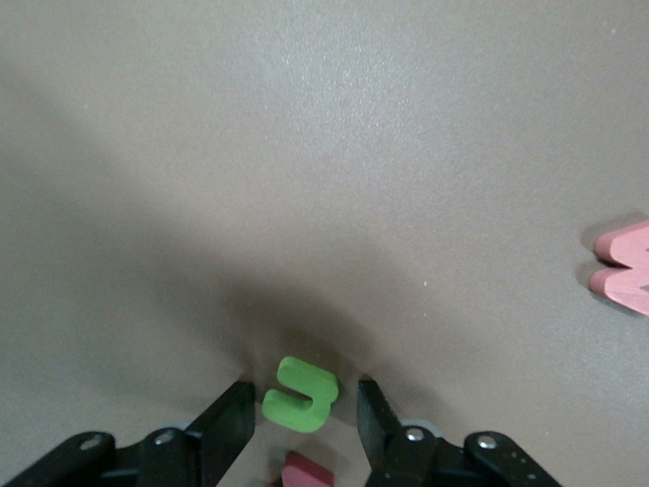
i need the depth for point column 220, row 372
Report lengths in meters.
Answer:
about 0.151 m
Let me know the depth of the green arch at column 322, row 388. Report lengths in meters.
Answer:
about 0.145 m
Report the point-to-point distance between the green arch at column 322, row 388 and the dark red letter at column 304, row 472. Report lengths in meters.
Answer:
about 0.038 m
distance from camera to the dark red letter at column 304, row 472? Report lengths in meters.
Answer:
about 0.153 m
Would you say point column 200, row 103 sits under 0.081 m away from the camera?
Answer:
no
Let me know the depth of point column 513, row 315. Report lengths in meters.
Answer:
about 0.150 m
